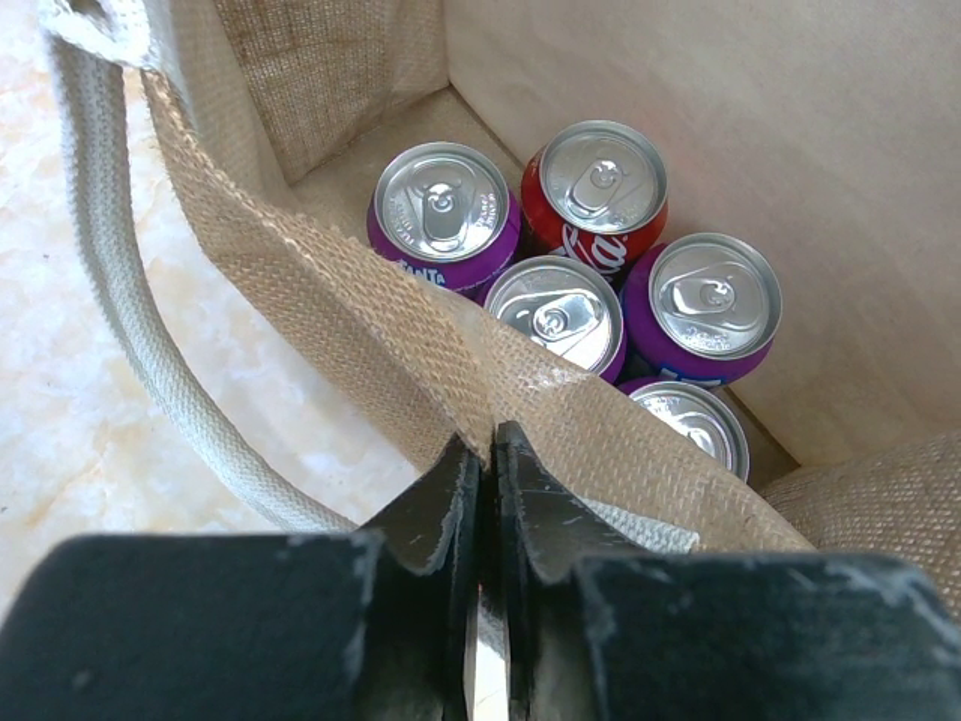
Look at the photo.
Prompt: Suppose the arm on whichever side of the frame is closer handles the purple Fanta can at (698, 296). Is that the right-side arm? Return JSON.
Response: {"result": "yes"}

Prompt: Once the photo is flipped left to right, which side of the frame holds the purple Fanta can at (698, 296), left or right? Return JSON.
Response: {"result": "left"}

